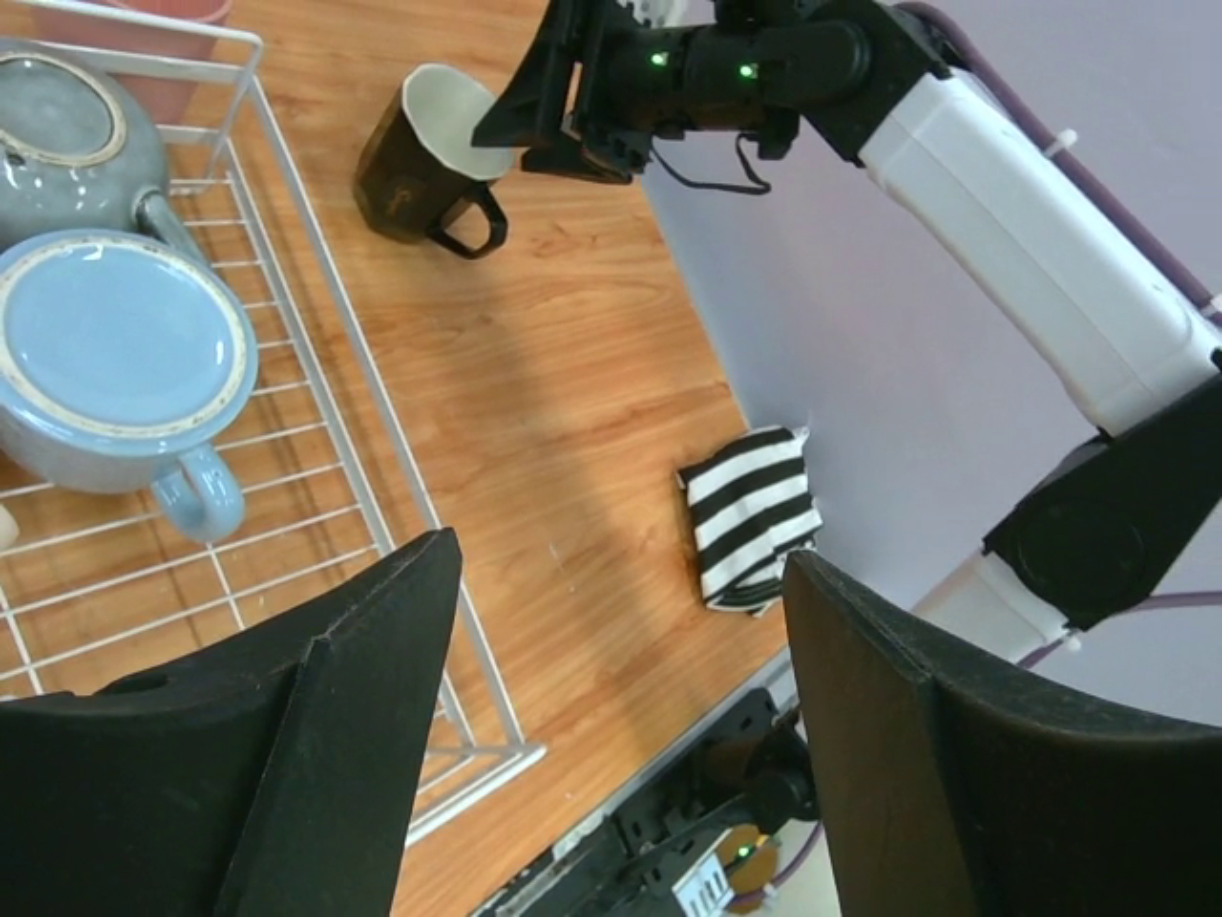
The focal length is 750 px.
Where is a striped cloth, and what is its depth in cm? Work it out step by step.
Location: (753, 516)
Edges: (739, 438), (770, 605)
Apparent size = √((770 - 739)² + (605 - 438)²) = 170 px
True size ≈ 16.1 cm
Depth = focal length × true size / apparent size = 750 × 16.1 / 170 = 71.0 cm
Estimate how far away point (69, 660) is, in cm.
36.5
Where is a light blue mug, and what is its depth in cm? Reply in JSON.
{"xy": [119, 363], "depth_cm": 30.2}
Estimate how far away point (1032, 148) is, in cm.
33.4
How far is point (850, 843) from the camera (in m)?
0.103
